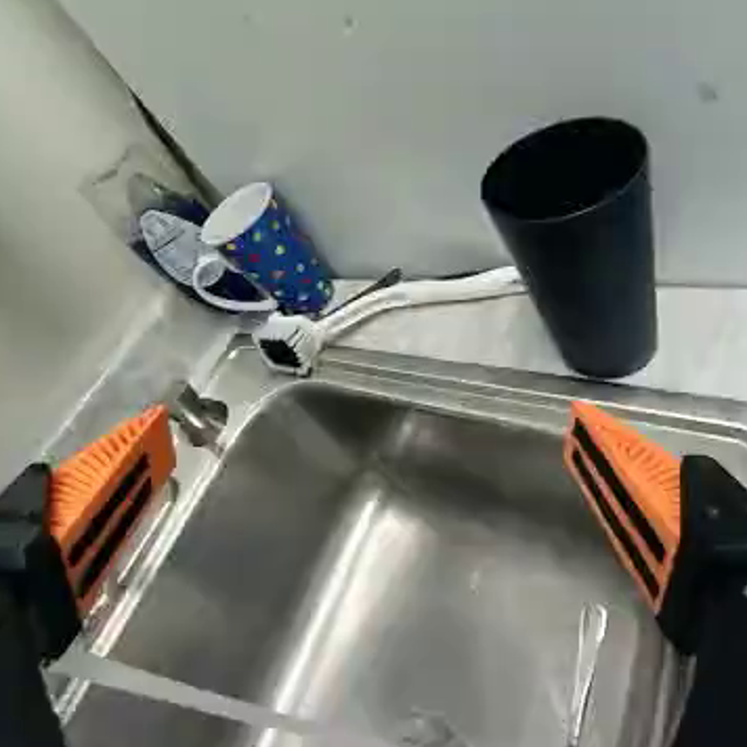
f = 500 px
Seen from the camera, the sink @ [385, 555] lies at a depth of 22.5 inches.
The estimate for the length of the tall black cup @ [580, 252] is 6.9 inches.
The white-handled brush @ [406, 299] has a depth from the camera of 19.8 inches.
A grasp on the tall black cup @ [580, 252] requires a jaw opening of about 3.1 inches.
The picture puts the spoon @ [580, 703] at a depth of 16.5 inches.
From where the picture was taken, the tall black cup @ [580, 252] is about 10.6 inches away.
